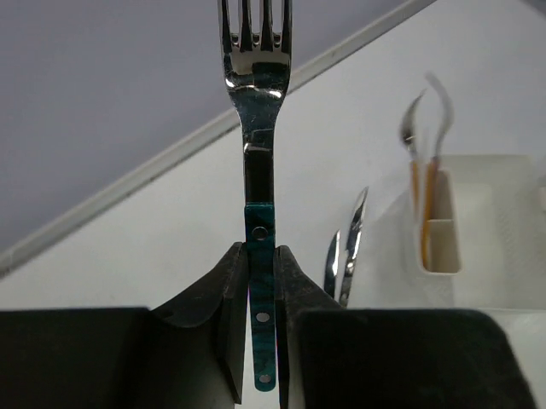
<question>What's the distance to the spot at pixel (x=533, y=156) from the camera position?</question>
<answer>21.2 inches</answer>
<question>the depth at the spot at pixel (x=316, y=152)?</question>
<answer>22.5 inches</answer>
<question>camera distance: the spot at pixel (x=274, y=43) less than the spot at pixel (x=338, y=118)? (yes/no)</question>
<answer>yes</answer>
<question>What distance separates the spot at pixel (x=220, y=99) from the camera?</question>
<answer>22.9 inches</answer>
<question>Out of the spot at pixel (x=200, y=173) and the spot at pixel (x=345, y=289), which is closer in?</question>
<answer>the spot at pixel (x=345, y=289)</answer>
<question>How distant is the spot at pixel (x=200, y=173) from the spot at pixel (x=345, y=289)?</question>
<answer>12.0 inches</answer>
